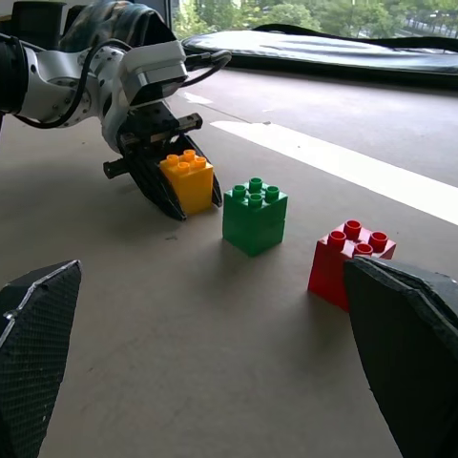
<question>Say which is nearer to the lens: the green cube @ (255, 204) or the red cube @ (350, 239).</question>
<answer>red cube</answer>
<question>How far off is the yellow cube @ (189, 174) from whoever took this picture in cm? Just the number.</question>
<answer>29.8</answer>
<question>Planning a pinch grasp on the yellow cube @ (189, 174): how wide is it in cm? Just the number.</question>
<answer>3.6</answer>
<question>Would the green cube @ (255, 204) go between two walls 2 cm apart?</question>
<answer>no</answer>
